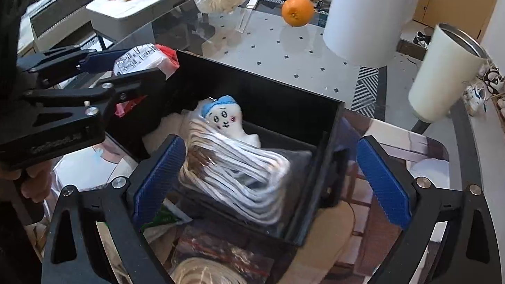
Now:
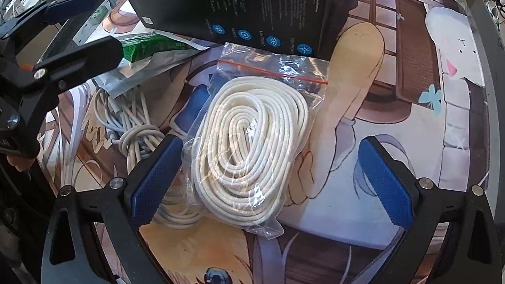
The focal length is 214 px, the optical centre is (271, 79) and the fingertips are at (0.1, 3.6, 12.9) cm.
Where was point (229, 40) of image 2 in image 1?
[210, 220]
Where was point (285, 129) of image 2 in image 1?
out of view
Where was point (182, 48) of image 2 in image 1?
[168, 222]
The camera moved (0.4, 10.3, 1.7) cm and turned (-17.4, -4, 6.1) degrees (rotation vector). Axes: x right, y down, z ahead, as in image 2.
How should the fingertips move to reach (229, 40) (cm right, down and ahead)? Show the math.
Match in image 1: (210, 220)
Lens distortion: too large to triangulate
Depth: about 16.0 cm
Right of the camera = (x - centre x) * depth / focal length = (229 - 271) * 16.0 / 214 = -3.1 cm
Down from the camera = (y - centre y) * depth / focal length = (40 - 79) * 16.0 / 214 = -2.9 cm
Offset = (right, down, depth) - fingertips = (-3.1, -2.9, 16.0) - (0.1, 3.6, 12.9) = (-3.2, -6.5, 3.1) cm
Between the fingers? no
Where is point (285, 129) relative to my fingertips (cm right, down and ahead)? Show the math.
Match in image 1: out of view, so can't triangulate
Depth: about 10.9 cm
Right of the camera = (x - centre x) * depth / focal length = (285 - 271) * 10.9 / 214 = 0.7 cm
Down from the camera = (y - centre y) * depth / focal length = (129 - 79) * 10.9 / 214 = 2.5 cm
Offset = (right, down, depth) - fingertips = (0.7, 2.5, 10.9) - (0.1, 3.6, 12.9) = (0.6, -1.1, -2.0) cm
Between the fingers? maybe
